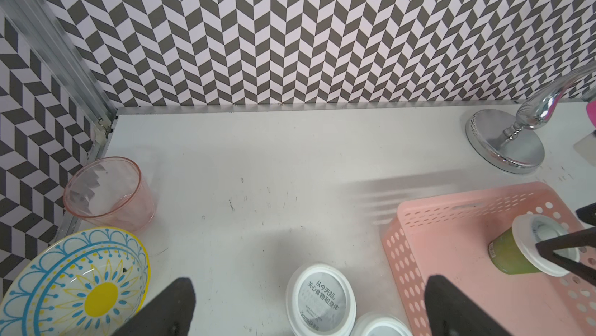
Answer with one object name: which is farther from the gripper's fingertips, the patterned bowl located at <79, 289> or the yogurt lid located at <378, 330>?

The patterned bowl.

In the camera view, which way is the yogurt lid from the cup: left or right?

Right.

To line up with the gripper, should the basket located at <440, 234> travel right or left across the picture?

Left.

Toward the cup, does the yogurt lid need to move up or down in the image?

Up.

